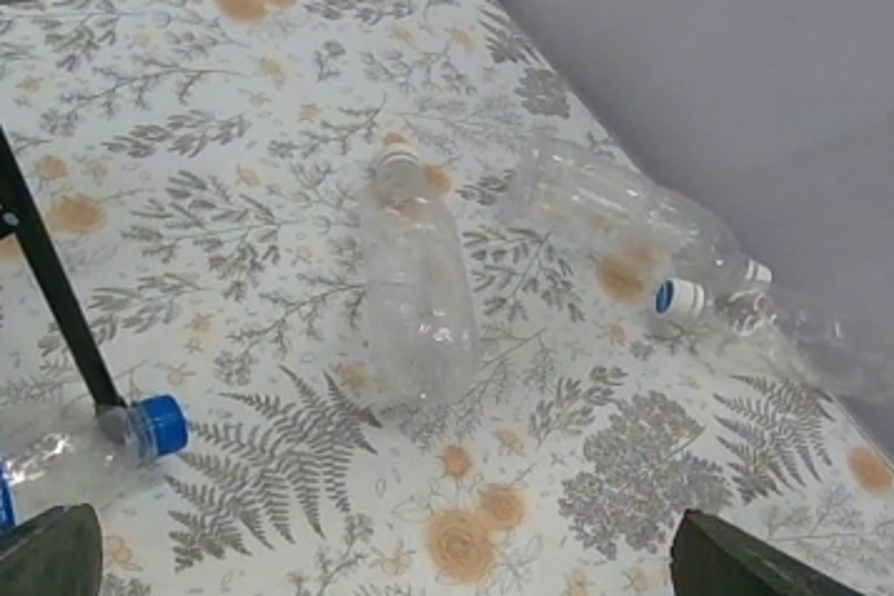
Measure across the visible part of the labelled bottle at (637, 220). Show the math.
Physical size ≈ 20.9 cm
Edge pixels: (517, 172), (770, 275)
Apparent size = sqrt((770 - 517)^2 + (275 - 172)^2) = 273 px
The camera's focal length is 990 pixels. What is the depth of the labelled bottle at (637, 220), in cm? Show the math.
Distance from the camera = focal length * physical size / apparent size = 990 * 20.9 / 273 = 75.8 cm
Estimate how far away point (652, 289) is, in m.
0.751
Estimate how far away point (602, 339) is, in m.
0.702
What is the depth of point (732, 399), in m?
0.722
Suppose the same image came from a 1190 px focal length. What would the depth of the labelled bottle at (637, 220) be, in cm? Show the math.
Distance from the camera = focal length * physical size / apparent size = 1190 * 20.9 / 273 = 91.1 cm
